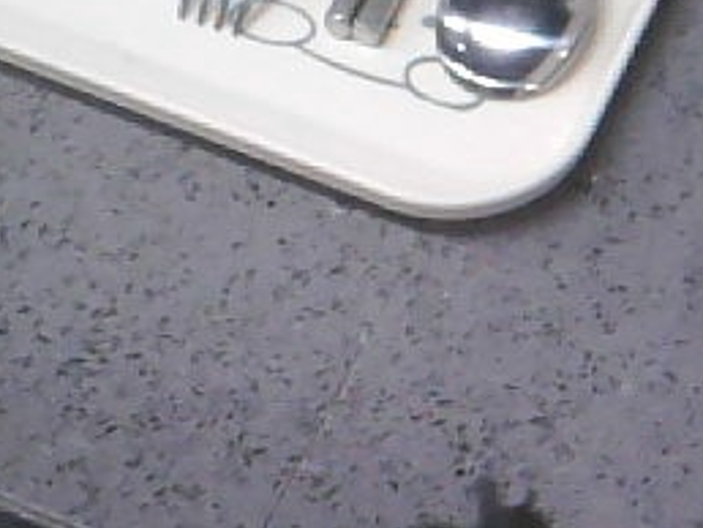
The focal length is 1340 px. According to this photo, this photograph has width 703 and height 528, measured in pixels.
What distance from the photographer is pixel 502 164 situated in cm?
30.4

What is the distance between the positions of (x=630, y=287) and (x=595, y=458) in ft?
0.14

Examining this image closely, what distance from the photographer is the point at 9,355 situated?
0.29m

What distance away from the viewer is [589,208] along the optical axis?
29.9 cm

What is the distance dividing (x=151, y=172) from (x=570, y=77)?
10.1cm

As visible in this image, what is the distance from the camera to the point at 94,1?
0.34m

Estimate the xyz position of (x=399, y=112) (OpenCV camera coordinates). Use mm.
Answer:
(11, -36, 315)

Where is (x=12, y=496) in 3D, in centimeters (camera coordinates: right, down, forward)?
(-6.7, 4.6, 27.3)

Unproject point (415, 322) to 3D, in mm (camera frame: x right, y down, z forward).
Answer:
(14, 13, 287)

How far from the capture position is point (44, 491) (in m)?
0.27

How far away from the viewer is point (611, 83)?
29.8 centimetres

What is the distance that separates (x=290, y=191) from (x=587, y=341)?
7.6cm

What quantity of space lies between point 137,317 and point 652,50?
0.14 m

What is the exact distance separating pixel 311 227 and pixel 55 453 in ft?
0.24

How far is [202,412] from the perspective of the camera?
28.0 centimetres

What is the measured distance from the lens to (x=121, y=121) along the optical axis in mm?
321

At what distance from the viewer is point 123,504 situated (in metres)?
0.27
